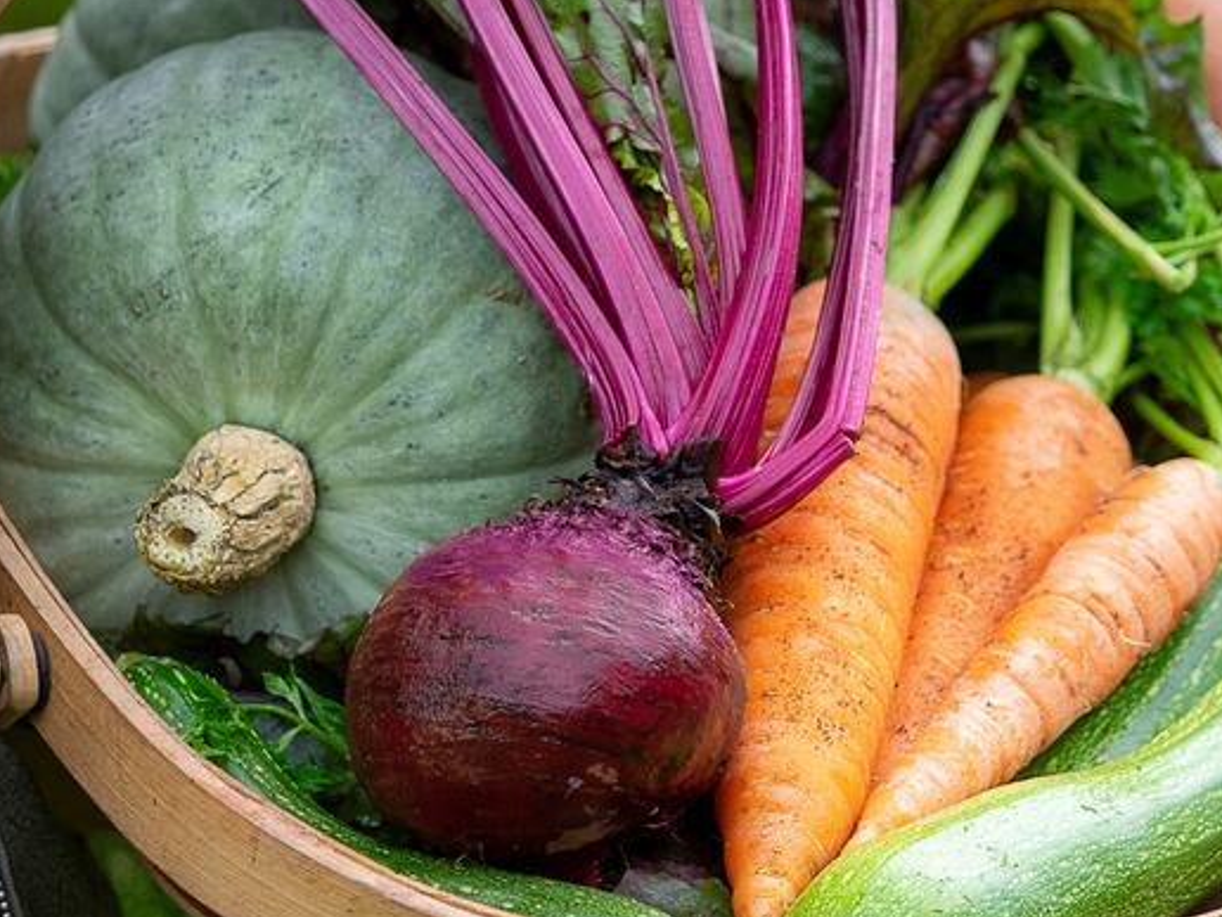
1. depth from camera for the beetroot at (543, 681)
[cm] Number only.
88.9
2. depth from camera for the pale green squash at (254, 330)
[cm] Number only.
97.9
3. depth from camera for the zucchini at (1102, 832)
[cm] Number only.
93.2
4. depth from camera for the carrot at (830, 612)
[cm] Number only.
99.0
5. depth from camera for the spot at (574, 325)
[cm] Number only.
98.5
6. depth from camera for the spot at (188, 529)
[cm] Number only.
94.5
